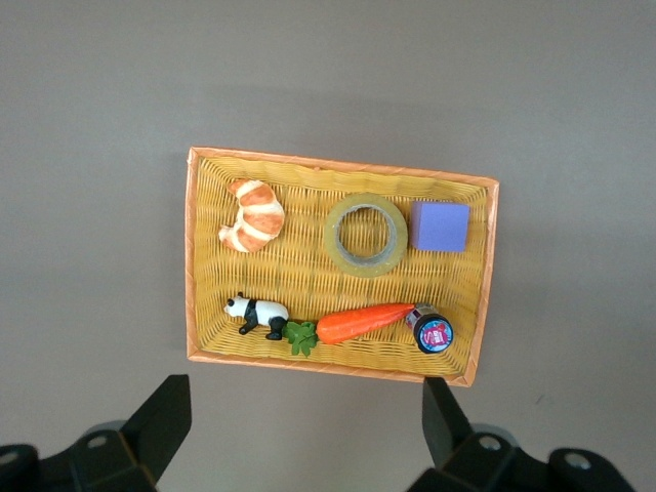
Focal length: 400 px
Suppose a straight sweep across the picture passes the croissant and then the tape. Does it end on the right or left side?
right

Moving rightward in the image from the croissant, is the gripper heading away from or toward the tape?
toward

